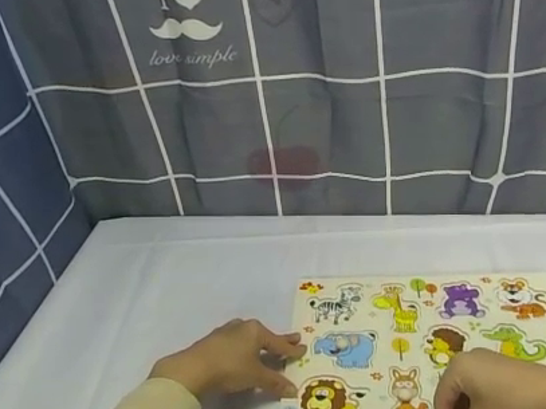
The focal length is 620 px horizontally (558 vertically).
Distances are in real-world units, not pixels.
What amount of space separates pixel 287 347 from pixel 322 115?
319 mm

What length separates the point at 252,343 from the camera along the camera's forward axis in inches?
24.06

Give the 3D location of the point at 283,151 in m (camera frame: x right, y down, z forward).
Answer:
(0.015, -0.079, 0.832)

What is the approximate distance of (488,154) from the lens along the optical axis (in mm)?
769

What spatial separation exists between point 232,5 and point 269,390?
0.462 m

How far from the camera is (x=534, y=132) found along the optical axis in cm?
73.4

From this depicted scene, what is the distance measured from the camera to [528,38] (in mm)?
658

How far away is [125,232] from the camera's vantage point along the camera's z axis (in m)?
0.915

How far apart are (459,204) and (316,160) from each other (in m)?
0.210

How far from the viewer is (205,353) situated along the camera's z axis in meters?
0.580

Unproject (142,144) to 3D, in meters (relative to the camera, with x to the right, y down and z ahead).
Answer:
(-0.178, -0.092, 0.852)

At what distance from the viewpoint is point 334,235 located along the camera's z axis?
33.30 inches

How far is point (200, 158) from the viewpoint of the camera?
85.0 cm

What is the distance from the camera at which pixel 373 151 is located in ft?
2.633

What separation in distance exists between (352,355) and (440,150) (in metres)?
0.306

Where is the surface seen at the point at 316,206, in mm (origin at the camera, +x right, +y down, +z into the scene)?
(63, 2, 889)
